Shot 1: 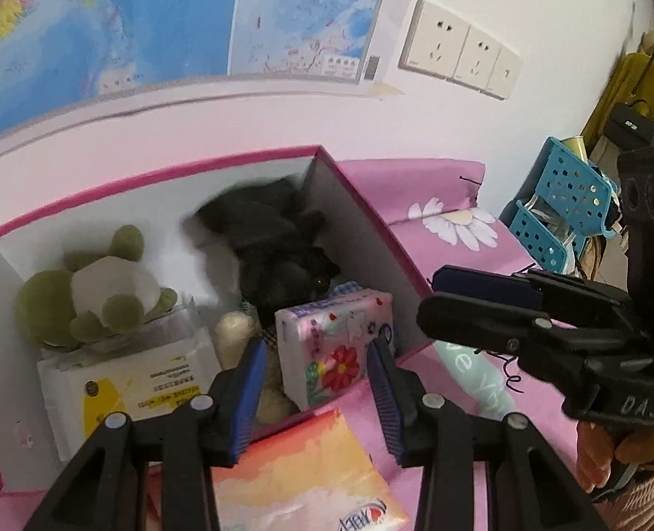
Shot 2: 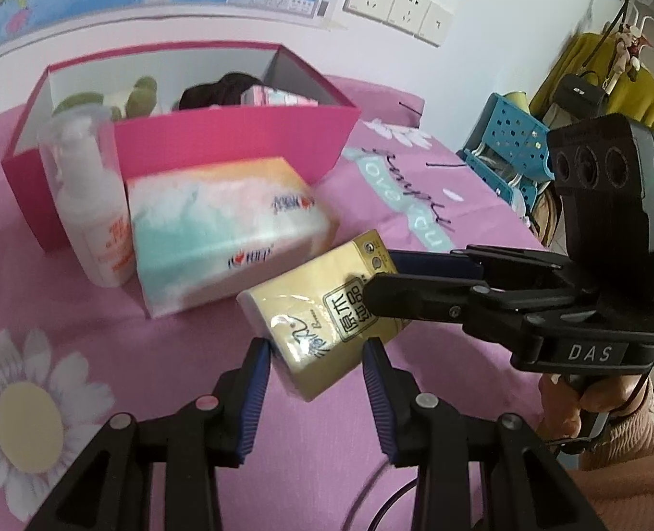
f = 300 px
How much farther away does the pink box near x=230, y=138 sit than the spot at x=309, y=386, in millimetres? 77 mm
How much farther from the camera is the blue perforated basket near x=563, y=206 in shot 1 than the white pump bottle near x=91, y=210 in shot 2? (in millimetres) 464 mm
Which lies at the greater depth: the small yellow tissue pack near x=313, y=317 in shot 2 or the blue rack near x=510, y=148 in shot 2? the blue rack
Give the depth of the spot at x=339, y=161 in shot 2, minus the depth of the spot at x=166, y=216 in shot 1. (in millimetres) 137 mm
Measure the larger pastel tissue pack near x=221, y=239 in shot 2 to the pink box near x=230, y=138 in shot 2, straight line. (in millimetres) 87 mm
